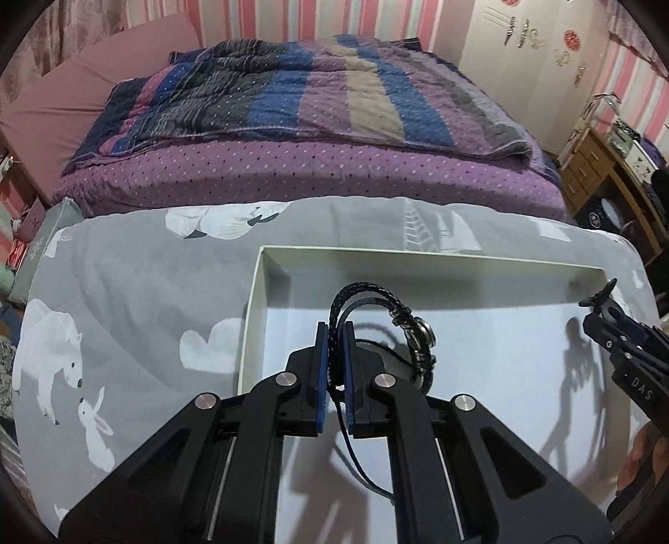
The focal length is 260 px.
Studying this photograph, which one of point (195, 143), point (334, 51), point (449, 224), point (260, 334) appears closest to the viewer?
point (260, 334)

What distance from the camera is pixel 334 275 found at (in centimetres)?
15.5

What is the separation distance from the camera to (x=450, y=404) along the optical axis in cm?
6.2

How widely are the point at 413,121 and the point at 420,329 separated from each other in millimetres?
788

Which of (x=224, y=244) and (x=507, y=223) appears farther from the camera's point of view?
(x=507, y=223)

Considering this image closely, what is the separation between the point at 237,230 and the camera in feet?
0.589

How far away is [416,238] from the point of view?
0.617ft

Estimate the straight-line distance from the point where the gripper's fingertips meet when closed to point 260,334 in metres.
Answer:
0.042

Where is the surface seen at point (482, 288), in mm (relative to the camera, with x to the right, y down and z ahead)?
(106, 16, 163)

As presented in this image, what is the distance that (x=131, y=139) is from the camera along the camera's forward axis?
2.178 ft

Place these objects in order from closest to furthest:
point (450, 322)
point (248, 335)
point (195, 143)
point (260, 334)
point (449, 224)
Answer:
point (248, 335) → point (260, 334) → point (450, 322) → point (449, 224) → point (195, 143)

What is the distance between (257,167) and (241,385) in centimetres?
67.0

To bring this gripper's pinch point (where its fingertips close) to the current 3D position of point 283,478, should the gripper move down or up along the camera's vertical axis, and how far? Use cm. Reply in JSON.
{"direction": "down", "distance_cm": 8.2}

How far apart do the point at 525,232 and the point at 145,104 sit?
4.532 ft

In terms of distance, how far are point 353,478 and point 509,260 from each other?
0.170m

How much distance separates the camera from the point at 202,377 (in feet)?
0.424

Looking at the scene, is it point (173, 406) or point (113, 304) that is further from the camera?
point (113, 304)

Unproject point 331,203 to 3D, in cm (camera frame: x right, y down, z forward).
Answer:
(-0.2, -5.0, 20.1)

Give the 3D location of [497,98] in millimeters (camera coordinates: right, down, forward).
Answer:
(1387, -1432, 1515)

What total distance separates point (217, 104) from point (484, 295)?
97.8 centimetres

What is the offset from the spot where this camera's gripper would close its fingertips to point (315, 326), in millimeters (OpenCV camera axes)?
(-11, 1, 22)

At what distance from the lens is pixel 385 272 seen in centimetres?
15.4

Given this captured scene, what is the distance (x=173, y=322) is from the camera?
14.2 centimetres

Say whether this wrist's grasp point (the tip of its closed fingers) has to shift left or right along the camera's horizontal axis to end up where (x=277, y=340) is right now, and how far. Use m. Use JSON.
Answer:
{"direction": "left", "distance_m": 0.033}

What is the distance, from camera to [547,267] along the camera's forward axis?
0.505 feet

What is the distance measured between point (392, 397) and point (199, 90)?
127.9 cm
